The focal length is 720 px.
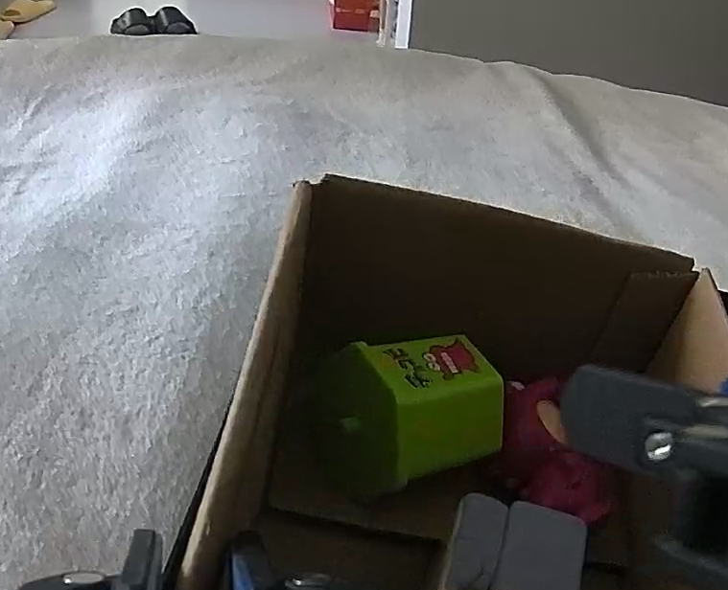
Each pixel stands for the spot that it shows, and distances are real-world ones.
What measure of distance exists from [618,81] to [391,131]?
1210 millimetres

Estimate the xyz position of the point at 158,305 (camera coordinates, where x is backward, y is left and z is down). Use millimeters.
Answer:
(-318, 94, 4)

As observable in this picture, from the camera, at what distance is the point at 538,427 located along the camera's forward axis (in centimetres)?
23.5

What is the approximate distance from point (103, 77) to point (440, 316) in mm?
450

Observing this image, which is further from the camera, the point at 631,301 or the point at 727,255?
the point at 727,255

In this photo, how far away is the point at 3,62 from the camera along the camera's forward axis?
597 millimetres

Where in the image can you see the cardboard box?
[207, 505]

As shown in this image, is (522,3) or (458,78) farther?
(522,3)

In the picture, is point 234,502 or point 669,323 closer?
point 234,502

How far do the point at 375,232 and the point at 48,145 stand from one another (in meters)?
0.328

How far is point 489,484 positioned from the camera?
0.799 feet

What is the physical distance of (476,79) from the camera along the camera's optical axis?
0.615 m

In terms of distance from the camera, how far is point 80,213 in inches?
15.14

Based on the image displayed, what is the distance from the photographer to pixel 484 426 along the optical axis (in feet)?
0.742

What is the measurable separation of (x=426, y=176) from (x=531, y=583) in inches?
12.79

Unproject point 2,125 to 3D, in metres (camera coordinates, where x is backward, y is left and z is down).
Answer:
(-0.484, 0.269, -0.137)

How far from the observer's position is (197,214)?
392 mm

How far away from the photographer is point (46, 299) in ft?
1.031
